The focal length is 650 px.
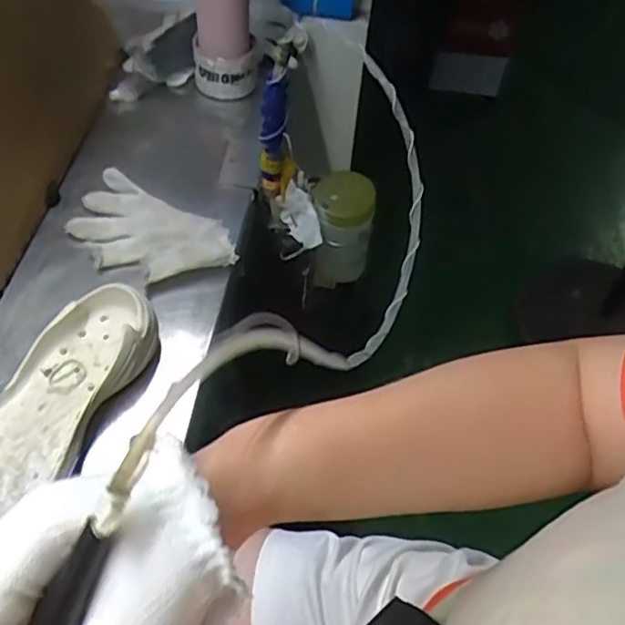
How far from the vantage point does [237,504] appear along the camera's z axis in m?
0.250

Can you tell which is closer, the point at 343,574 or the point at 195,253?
the point at 343,574

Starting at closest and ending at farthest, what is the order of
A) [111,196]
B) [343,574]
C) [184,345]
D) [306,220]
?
[343,574] < [184,345] < [111,196] < [306,220]

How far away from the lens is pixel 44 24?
690 mm

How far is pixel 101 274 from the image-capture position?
2.166ft

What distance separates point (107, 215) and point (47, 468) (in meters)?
0.280

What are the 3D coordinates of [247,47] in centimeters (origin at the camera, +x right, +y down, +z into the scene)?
(-8.4, -34.0, 83.5)

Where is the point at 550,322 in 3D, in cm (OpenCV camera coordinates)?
(65.4, 2.9, 178.8)

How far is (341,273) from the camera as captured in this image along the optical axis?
896 mm

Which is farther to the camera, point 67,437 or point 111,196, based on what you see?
point 111,196

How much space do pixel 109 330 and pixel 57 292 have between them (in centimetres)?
9.4

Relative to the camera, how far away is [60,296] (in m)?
0.640

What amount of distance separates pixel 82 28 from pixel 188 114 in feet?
0.580

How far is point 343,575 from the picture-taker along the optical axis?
0.507 metres

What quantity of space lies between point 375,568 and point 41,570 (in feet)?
1.116

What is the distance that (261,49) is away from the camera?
88.7cm

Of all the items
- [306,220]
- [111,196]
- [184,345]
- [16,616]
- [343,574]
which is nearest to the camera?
[16,616]

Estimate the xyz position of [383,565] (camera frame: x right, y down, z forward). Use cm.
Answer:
(5.5, 19.8, 50.9)

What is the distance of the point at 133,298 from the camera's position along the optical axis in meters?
0.588

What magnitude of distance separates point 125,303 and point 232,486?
0.376 m

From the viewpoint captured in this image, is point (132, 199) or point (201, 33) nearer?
point (132, 199)

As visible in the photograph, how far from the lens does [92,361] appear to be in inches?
22.55

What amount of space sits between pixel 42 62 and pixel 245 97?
0.921 feet
